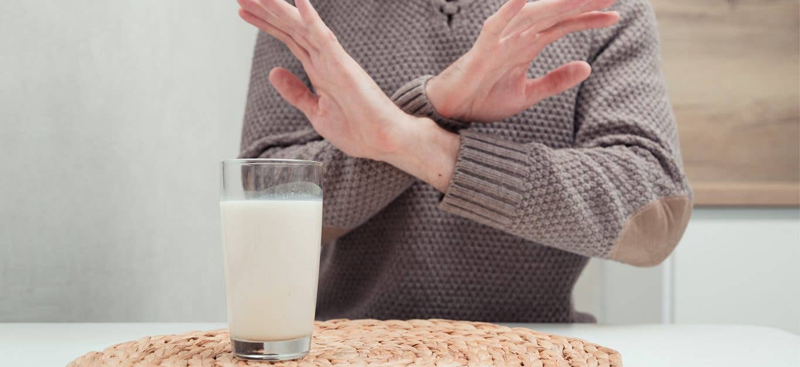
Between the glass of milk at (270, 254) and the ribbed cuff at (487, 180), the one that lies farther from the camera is the ribbed cuff.
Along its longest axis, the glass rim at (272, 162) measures three inches.
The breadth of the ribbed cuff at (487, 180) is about three inches.
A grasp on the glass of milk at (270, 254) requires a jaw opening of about three inches.
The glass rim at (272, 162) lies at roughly thirty inches from the camera.
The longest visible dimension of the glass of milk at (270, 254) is six inches.
